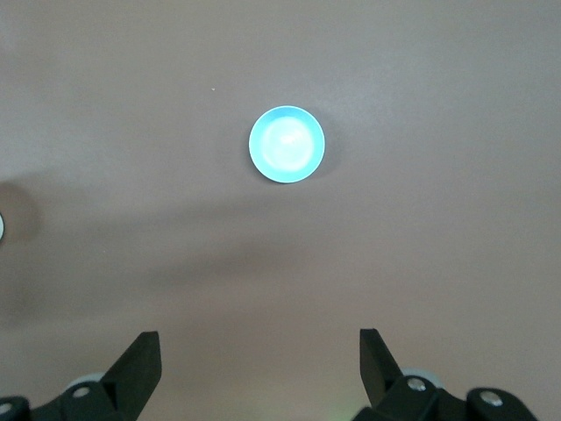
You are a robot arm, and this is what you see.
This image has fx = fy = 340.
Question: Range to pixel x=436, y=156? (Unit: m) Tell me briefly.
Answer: Looking through the camera, pixel x=436, y=156 is about 0.577 metres away.

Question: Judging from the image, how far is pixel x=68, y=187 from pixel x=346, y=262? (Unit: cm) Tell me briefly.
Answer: The vector from pixel x=68, y=187 to pixel x=346, y=262 has a length of 51.8 centimetres.

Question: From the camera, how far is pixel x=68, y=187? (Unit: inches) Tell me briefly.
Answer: The range from the camera to pixel x=68, y=187 is 23.7 inches.

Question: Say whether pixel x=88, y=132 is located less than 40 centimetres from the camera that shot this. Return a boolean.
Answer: false

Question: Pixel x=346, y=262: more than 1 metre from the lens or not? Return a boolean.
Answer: false

